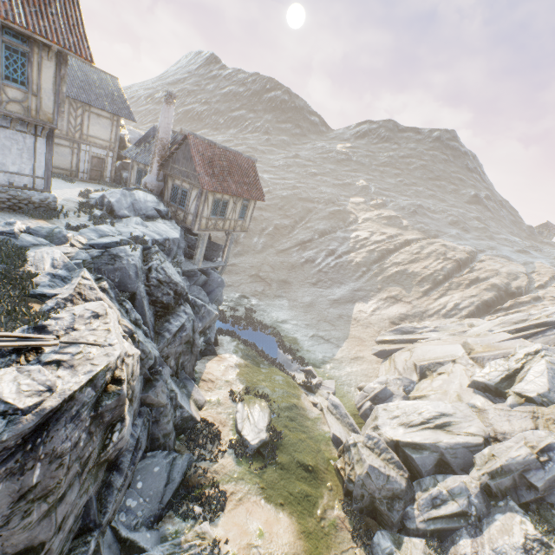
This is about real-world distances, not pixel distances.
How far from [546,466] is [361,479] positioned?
306 inches

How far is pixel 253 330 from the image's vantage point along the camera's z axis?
94.0 ft

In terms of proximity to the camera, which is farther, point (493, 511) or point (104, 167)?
point (104, 167)

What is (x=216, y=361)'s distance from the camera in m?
20.5

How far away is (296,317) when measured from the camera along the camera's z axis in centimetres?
3297

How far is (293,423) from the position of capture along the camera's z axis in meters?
17.2

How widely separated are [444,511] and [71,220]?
73.0ft

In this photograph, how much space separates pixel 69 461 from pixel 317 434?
1520 cm

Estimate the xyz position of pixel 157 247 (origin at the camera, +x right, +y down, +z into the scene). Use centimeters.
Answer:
(-635, -158, 1466)

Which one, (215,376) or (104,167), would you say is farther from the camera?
(104,167)

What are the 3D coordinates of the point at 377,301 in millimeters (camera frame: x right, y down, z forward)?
(13366, 3182, 37031)

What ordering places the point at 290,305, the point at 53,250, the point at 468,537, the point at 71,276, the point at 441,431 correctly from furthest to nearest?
the point at 290,305 → the point at 441,431 → the point at 468,537 → the point at 53,250 → the point at 71,276

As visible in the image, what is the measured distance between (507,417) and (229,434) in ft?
50.7

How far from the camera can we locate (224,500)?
11172 mm

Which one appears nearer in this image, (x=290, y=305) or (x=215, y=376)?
(x=215, y=376)

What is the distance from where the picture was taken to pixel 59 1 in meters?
11.4

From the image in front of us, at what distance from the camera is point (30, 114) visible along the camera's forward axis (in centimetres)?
1137

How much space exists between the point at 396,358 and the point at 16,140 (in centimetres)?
3028

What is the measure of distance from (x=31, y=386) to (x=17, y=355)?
1.00 metres

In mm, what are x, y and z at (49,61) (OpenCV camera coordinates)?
(-9120, -8668, 11117)

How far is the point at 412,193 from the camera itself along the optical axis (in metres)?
76.3

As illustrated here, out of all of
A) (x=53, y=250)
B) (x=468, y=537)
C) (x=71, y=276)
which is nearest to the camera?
(x=71, y=276)

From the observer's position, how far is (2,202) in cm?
1214
